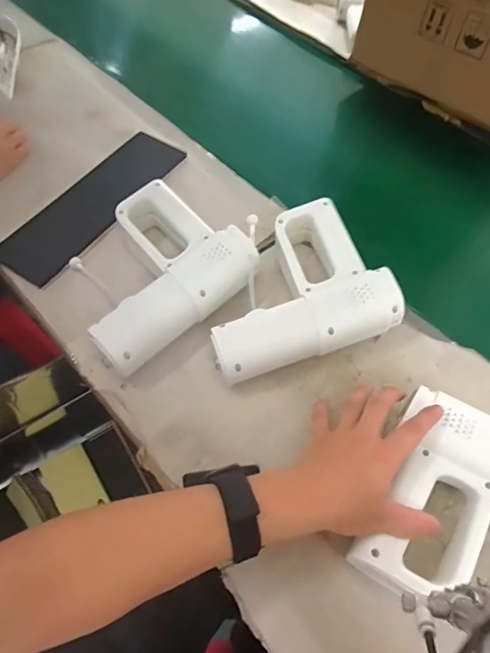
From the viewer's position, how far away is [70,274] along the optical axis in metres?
0.572

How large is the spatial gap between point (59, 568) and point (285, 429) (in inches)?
9.41

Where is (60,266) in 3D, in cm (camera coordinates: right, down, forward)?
(-23.4, -7.6, 56.4)

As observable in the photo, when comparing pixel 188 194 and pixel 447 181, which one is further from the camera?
pixel 447 181

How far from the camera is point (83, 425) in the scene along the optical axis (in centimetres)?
115.8

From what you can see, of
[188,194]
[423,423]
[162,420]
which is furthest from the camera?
[188,194]

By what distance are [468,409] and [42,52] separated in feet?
3.104

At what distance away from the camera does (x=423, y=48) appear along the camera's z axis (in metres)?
0.702

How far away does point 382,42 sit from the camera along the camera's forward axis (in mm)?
744

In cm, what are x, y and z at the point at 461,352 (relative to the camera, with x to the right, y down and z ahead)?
(25.3, 3.1, 50.4)

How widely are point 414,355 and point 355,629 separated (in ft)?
0.916

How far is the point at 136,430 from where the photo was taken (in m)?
0.458

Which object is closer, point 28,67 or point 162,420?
point 162,420

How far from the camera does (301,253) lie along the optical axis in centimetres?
58.1

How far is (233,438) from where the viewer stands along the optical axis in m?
0.452

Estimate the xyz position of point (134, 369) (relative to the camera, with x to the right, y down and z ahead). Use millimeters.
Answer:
(-121, 46, 482)

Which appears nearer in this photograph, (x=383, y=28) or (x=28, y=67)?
(x=383, y=28)

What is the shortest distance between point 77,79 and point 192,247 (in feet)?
1.523

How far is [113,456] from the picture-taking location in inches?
48.25

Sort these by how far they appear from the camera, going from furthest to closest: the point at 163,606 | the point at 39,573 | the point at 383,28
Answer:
the point at 383,28, the point at 163,606, the point at 39,573

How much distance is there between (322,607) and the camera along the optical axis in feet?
1.263

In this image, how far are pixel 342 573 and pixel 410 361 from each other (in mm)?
233

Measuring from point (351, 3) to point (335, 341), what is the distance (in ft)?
2.857
